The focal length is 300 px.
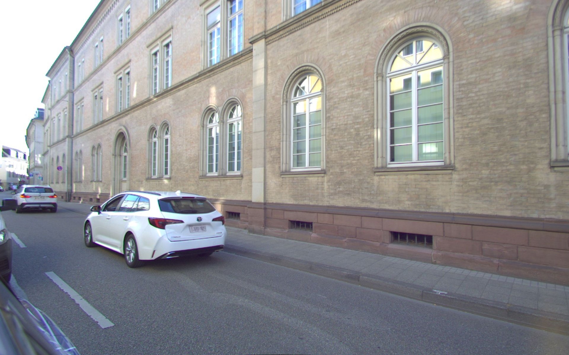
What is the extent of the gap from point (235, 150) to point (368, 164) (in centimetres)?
555

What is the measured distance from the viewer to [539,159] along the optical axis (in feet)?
15.1

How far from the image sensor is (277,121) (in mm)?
8590

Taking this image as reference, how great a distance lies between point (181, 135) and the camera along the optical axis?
13.2 metres

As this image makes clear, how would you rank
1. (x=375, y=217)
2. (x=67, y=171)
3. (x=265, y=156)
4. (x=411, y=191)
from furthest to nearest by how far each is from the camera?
(x=67, y=171) → (x=265, y=156) → (x=375, y=217) → (x=411, y=191)

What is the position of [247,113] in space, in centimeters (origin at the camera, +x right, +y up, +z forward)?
(-109, 209, 1002)

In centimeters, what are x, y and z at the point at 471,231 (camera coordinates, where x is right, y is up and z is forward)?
(331, -92, 510)

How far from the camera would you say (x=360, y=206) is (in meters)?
6.67

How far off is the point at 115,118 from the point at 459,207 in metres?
20.2

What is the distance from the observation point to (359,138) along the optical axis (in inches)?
266

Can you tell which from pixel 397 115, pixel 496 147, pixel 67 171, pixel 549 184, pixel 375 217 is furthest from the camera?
pixel 67 171

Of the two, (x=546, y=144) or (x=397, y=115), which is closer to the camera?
(x=546, y=144)

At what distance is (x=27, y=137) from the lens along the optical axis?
68.6 m

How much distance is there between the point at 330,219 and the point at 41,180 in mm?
50570

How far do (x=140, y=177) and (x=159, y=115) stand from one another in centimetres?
377

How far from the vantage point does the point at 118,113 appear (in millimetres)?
18547

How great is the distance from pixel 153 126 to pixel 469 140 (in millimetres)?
14195

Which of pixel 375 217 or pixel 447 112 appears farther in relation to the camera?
pixel 375 217

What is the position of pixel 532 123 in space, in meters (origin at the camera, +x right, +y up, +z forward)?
(4.00, 0.81, 4.68)

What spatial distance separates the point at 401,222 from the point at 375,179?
40.3 inches

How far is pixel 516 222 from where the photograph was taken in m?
4.73

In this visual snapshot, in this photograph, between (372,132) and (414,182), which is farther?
(372,132)

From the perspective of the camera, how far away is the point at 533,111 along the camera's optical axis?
4672 mm
